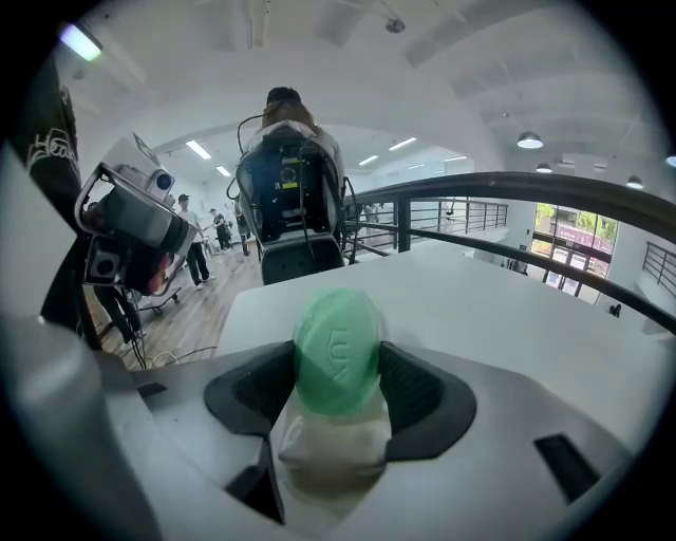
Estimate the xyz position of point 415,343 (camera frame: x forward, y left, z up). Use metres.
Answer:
(0.183, -0.099, -0.101)

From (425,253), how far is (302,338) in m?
0.510

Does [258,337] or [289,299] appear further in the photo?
[289,299]

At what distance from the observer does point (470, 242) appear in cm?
49.9

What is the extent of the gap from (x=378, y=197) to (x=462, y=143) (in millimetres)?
4460

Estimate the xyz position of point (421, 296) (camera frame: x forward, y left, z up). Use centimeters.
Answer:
(27.9, -15.6, -5.7)

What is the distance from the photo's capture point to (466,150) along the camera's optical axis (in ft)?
10.004

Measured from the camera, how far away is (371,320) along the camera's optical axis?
9.5 cm

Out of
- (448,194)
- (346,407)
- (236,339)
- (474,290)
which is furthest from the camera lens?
(448,194)

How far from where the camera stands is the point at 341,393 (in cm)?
8.2

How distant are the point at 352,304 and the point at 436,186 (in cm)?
65.1

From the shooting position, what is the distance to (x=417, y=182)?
0.604 m

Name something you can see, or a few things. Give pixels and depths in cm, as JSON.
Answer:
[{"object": "soap", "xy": [336, 348], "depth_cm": 8.5}]

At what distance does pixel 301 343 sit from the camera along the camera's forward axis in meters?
0.089

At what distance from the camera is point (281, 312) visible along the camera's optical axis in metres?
0.273

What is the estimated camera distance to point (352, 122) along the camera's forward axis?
1953mm

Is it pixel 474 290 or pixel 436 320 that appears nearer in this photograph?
pixel 436 320

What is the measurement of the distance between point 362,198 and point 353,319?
114.4cm
